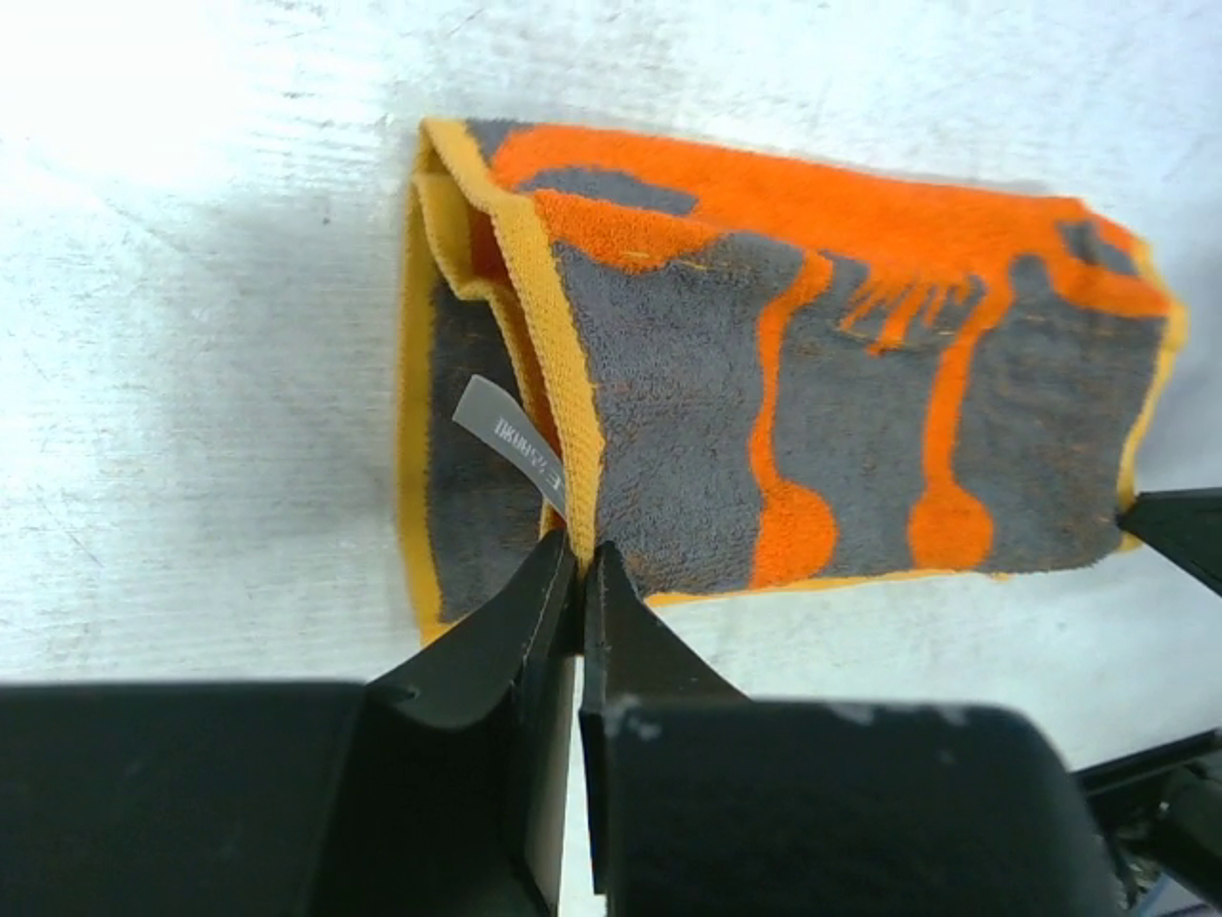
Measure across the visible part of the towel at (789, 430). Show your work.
Real size ≈ 12.2 cm
Endpoints: (783, 586), (800, 160)
Size in pixels = √((800 − 783)² + (586 − 160)²) = 426 px
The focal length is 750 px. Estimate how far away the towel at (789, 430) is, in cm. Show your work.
Depth = focal length × real size / size in pixels = 750 × 12.2 / 426 = 21.5 cm
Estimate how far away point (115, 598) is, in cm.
17.9
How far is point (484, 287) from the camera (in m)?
0.170
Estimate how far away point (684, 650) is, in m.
0.088
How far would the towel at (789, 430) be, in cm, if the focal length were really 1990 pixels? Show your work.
Depth = focal length × real size / size in pixels = 1990 × 12.2 / 426 = 57.0 cm
